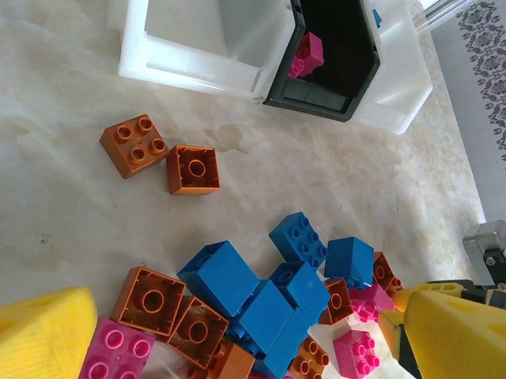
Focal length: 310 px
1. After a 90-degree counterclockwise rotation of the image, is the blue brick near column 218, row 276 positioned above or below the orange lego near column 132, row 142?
above
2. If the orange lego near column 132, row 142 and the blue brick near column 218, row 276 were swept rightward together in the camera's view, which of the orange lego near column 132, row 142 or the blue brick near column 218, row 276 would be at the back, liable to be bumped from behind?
the orange lego
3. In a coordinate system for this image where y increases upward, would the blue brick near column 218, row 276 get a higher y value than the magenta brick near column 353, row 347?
yes
